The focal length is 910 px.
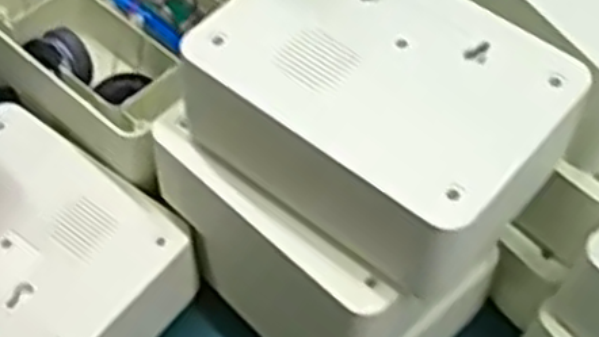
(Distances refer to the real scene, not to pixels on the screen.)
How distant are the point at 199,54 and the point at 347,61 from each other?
0.194 feet

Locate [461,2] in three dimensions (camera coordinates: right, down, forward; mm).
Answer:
(68, -70, 385)

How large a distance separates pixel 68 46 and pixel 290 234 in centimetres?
18.0

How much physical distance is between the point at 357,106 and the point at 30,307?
7.25 inches

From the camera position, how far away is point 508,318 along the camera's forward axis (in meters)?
0.47

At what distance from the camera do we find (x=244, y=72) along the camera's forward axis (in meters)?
0.36

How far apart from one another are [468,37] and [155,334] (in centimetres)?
22.3

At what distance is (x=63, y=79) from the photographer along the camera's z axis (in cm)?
46.2

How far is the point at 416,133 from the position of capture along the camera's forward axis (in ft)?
1.13

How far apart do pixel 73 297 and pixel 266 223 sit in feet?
0.33

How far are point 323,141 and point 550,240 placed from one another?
0.542 feet

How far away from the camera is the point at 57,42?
482 millimetres

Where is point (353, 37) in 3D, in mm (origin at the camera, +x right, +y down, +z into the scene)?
(22, -54, 372)

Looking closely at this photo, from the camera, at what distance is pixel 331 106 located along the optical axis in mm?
351

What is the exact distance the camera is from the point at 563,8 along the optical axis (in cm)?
38.6

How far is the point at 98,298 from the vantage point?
16.54 inches

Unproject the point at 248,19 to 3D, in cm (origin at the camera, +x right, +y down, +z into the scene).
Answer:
(-2.1, -6.1, 37.4)

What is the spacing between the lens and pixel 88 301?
0.42m
